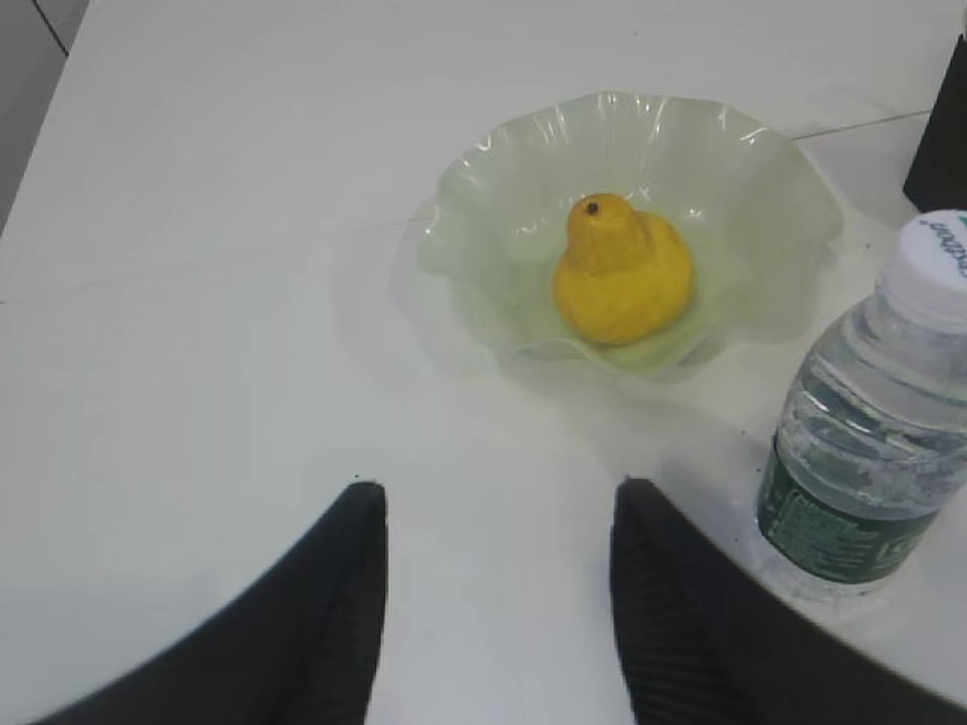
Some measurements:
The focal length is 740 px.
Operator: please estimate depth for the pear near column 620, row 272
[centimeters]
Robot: 37.0 centimeters
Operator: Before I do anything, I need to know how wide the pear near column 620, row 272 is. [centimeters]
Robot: 7.0 centimeters
